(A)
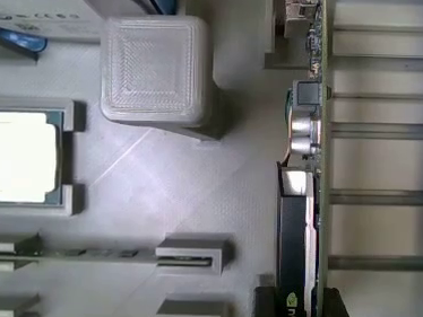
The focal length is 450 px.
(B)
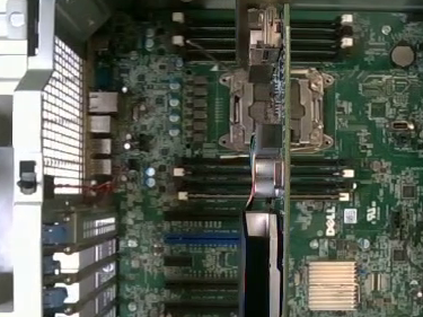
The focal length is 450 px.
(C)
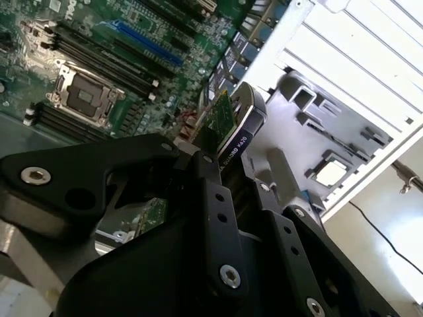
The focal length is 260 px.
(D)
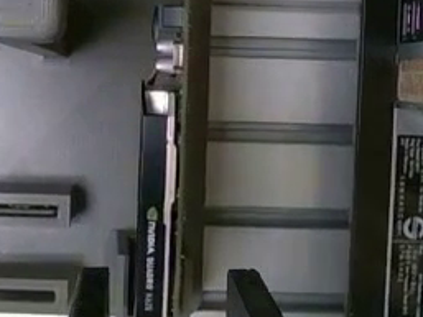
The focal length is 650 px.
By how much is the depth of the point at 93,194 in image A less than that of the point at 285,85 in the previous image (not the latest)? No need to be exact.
126 millimetres.
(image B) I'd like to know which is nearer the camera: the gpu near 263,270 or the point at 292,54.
The gpu near 263,270.
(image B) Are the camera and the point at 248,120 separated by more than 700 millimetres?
No.
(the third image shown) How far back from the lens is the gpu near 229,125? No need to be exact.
133 millimetres.
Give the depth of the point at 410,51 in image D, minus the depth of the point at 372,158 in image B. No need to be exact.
-124 millimetres.
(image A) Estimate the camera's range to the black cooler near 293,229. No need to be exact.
146 millimetres.
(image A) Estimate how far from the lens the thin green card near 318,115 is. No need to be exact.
149 millimetres.
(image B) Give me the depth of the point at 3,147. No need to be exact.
431 millimetres.
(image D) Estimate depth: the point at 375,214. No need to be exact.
298 millimetres.
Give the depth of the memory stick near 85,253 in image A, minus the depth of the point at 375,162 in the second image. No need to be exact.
-137 millimetres.
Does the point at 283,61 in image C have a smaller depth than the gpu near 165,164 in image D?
No.
